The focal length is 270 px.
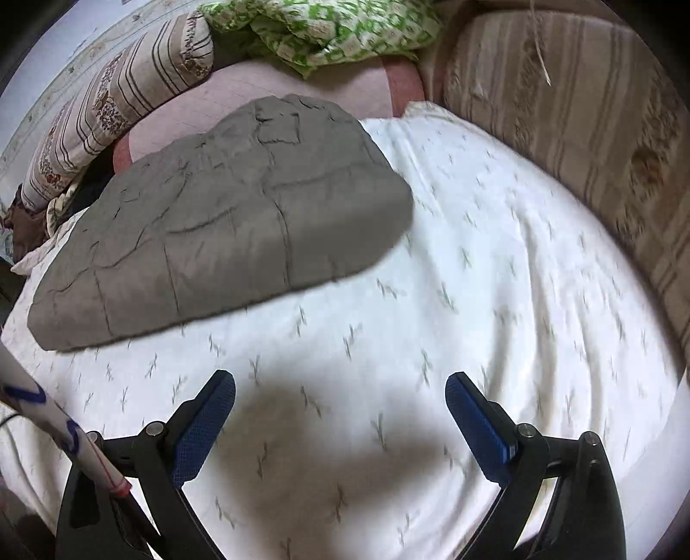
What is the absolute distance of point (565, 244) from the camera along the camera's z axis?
8.39 inches

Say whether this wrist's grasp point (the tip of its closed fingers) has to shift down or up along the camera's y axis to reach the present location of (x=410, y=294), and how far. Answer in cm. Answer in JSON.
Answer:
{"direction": "up", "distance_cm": 3.9}

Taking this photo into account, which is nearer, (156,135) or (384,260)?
(384,260)

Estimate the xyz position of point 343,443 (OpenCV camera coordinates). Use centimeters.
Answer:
(0.2, 9.4, 15.2)

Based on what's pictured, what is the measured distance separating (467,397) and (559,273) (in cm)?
20.6

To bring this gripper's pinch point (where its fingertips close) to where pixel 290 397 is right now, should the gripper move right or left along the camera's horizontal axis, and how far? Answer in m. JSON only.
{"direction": "left", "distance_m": 0.037}

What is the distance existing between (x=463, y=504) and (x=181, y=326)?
0.28 m

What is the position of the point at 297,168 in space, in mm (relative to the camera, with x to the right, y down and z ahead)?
(-36, -107, 200)

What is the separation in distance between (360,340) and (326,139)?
0.637ft

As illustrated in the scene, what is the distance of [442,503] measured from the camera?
11.8 cm

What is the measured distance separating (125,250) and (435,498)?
304 mm

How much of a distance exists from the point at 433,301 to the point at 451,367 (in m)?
0.05

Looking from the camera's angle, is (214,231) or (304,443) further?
(214,231)

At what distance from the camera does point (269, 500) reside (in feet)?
0.43

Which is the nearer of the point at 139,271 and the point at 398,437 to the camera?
the point at 398,437

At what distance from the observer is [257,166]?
8.05 inches

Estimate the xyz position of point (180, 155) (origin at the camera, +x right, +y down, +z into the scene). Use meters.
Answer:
(-0.197, -0.174, 0.248)

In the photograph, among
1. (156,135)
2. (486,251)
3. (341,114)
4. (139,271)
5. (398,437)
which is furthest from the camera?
(156,135)

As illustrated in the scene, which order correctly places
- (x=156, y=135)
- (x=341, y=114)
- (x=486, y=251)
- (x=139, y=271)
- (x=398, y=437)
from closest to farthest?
1. (x=398, y=437)
2. (x=139, y=271)
3. (x=486, y=251)
4. (x=341, y=114)
5. (x=156, y=135)

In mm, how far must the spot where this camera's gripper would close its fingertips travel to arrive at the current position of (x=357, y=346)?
65

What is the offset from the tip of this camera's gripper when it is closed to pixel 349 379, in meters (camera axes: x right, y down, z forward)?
(0.005, 0.021, 0.050)

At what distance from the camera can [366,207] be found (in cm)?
18.5

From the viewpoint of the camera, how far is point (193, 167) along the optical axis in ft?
0.73

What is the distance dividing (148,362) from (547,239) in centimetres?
43.7

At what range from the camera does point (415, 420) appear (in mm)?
153

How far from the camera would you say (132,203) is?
0.658 ft

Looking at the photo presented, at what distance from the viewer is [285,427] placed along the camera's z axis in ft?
0.54
